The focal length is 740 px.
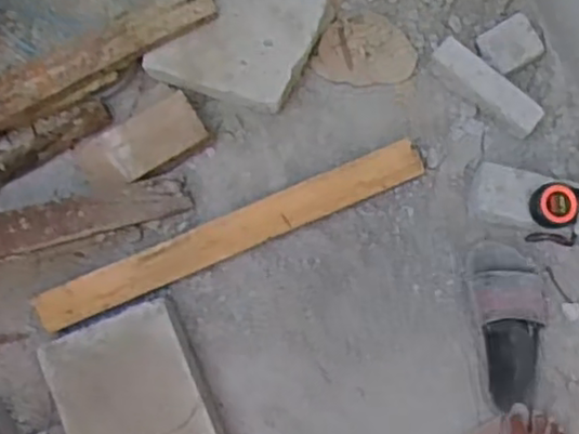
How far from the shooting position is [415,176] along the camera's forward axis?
120.6 cm

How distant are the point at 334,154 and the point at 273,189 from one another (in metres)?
0.121

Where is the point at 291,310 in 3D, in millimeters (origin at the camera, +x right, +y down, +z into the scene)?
(4, 151, 1209)

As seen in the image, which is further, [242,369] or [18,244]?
[242,369]

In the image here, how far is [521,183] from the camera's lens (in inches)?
45.41

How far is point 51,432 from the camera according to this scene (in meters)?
1.151

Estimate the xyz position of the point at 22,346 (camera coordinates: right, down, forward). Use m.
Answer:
(-0.427, 0.209, 1.234)

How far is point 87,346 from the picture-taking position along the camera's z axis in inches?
45.56

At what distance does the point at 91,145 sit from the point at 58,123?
0.094 m

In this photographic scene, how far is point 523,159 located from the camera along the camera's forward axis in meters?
1.223

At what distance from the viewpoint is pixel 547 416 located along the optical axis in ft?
3.757

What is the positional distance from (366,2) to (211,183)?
40.6 cm

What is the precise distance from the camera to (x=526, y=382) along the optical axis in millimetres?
1157

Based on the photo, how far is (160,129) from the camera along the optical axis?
1204 mm

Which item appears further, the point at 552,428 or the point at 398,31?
the point at 398,31

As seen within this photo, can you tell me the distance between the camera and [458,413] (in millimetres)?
1182

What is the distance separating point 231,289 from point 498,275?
0.429 m

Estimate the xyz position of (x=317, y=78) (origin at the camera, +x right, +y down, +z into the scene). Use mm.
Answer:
(48, -235, 1259)

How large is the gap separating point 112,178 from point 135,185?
4.1cm

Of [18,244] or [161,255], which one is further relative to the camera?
[161,255]

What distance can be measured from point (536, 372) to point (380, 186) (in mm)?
390
